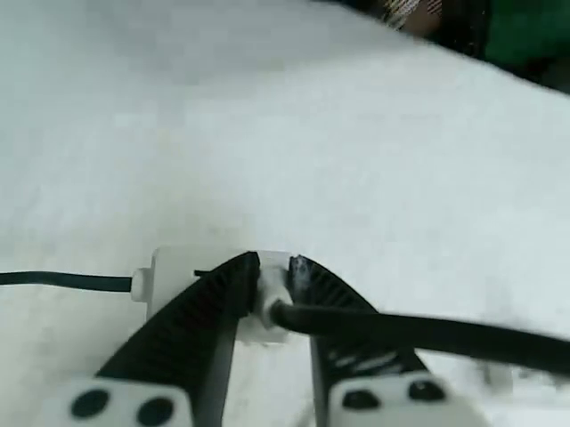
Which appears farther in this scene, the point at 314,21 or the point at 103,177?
the point at 314,21

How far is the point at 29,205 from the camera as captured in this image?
26.2 centimetres

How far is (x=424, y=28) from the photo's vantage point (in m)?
0.342

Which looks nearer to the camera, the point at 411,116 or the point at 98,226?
the point at 98,226

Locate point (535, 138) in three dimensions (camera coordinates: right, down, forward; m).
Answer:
(0.174, -0.054, 0.289)

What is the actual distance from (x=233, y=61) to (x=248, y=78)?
0.022m

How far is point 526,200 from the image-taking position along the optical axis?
0.871 feet

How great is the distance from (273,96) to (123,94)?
0.113 metres

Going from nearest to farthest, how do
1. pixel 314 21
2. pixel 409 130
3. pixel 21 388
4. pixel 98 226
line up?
pixel 21 388
pixel 98 226
pixel 409 130
pixel 314 21

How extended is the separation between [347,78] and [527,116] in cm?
13.6

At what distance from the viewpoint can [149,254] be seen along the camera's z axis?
0.247m

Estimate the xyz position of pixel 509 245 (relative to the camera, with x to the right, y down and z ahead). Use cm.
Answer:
(13.5, 2.0, 25.1)

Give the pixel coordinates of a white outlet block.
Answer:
(170,277)

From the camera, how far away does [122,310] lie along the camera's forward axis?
0.758ft

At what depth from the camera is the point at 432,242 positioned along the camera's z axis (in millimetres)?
251

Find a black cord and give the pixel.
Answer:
(427, 334)

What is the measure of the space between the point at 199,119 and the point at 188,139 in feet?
0.062

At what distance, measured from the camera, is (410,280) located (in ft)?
0.786

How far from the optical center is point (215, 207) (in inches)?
10.30
